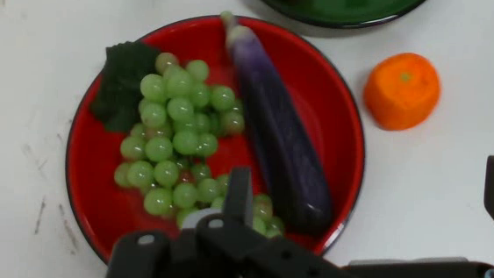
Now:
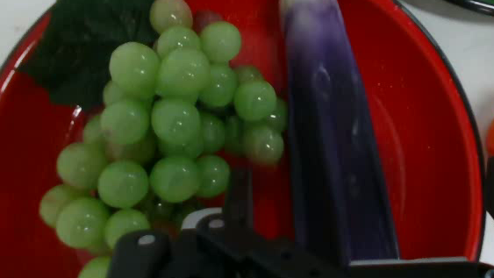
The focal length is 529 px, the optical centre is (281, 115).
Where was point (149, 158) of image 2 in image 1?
[170, 135]
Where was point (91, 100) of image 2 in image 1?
[128, 125]
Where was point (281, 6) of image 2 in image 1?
[227, 47]
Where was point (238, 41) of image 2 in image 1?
[206, 68]
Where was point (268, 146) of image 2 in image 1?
[235, 122]
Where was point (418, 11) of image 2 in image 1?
[309, 38]
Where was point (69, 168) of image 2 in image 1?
[127, 149]
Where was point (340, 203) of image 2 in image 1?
[279, 138]
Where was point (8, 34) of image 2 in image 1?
[70, 102]
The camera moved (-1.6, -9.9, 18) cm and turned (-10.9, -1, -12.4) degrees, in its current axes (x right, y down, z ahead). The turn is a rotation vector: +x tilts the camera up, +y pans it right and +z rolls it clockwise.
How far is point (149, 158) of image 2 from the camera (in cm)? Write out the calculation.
In image 1: (170, 135)
Lens distortion: small
Corrected for the turn = (170, 135) rotated by (10.9, 1, 12.4) degrees = (187, 11)
Shift in y = 11 - 158 = -147 px
Pixels from centre = 11 - 115 = -104 px
Depth = (focal length * move down - pixels from centre * move ahead) / shift = (529 * (-9.9) - (-104) * 18) / (-147) = (-5237.1 - (-1872)) / (-147) = -3365.1 / (-147) = 22.9 cm
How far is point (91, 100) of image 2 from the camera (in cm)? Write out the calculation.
In image 1: (128, 125)
Lens distortion: small
Corrected for the turn = (128, 125) rotated by (10.9, 1, 12.4) degrees = (147, -8)
Shift in y = -8 - 100 = -108 px
Pixels from centre = -8 - 115 = -123 px
Depth = (focal length * move down - pixels from centre * move ahead) / shift = (529 * (-9.9) - (-123) * 18) / (-108) = (-5237.1 - (-2214)) / (-108) = -3023.1 / (-108) = 28.0 cm
